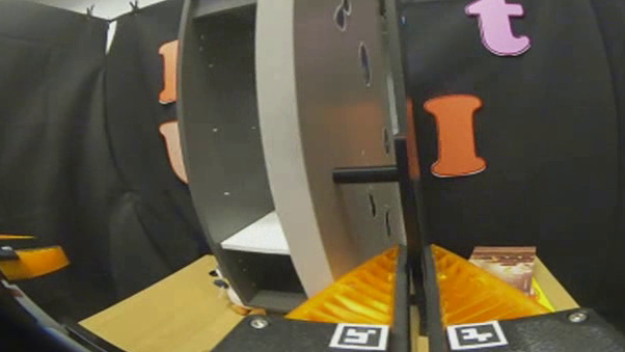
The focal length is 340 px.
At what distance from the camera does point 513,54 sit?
0.87m

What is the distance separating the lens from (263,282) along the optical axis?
85.7cm

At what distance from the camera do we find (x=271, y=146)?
0.12 m

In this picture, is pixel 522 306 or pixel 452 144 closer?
pixel 522 306

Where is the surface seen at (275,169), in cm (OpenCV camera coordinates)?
(-1.4, -0.2, 12.3)

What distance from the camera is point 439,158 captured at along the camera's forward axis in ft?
3.34

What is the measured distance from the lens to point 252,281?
2.675 feet

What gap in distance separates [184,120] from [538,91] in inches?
40.86

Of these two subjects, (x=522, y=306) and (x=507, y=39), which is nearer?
(x=522, y=306)

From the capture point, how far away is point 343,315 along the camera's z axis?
0.10 metres

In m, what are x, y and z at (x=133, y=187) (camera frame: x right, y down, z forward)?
(-0.844, 0.096, 1.378)

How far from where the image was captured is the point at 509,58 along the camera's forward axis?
34.61 inches

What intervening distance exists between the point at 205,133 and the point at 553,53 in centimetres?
110.6

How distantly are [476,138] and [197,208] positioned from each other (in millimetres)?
852

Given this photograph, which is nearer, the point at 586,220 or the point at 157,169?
the point at 586,220

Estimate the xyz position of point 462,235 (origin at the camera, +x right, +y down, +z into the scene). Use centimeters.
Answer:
(50.1, 24.9, 104.4)

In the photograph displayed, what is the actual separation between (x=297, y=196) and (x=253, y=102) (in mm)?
775

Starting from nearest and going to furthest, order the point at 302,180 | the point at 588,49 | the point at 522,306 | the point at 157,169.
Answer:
the point at 522,306 → the point at 302,180 → the point at 588,49 → the point at 157,169

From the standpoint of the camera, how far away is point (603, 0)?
26.80 inches

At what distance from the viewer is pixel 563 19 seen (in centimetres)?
78.0

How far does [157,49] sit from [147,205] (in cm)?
77.2

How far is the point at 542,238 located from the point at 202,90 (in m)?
1.16

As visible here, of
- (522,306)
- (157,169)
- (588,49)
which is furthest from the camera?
(157,169)
